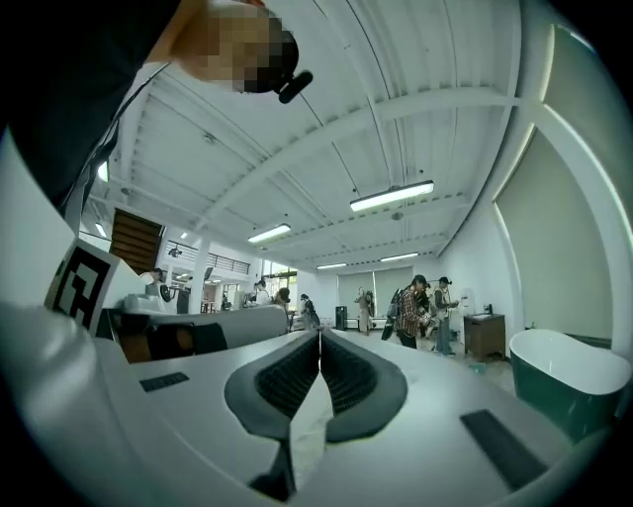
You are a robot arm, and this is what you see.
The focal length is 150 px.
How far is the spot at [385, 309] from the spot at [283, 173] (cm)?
477 cm
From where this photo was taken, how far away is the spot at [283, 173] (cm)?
194 cm
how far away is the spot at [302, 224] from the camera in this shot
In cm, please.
330 cm
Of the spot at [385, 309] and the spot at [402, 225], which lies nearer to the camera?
the spot at [402, 225]
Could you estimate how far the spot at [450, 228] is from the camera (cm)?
320 cm
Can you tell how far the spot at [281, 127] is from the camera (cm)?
130 cm
